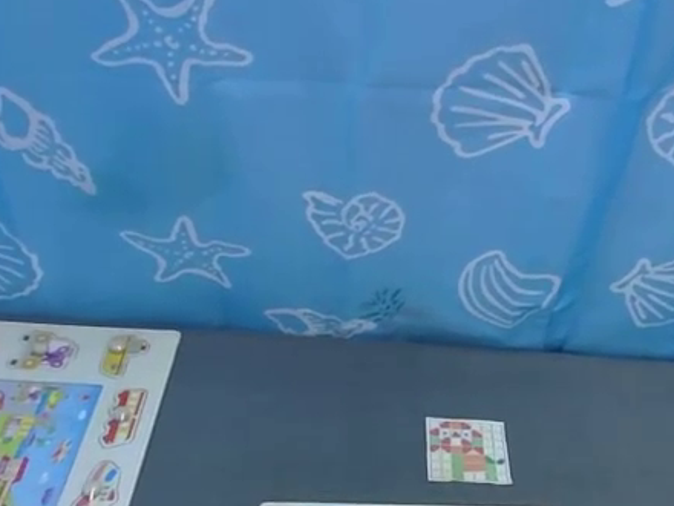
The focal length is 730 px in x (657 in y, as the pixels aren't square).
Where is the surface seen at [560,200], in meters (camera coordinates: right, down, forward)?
(0.182, -0.047, 0.585)

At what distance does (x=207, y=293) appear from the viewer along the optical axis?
69.2 centimetres

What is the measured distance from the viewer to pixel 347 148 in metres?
0.571

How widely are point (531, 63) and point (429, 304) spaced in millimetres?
264

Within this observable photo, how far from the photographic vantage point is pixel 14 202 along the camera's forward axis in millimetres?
636

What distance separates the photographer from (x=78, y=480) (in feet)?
1.833

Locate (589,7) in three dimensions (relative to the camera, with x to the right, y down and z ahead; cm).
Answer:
(16.4, -17.5, 47.5)

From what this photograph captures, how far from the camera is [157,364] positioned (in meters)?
0.662

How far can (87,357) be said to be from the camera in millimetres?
663

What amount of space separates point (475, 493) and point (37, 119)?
1.524ft

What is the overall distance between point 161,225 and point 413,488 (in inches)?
12.63

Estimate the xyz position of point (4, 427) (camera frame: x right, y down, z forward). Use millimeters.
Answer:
(-271, 160, 603)

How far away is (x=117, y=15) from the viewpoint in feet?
1.664

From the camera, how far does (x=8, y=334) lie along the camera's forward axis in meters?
0.687

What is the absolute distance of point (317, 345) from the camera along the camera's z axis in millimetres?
706
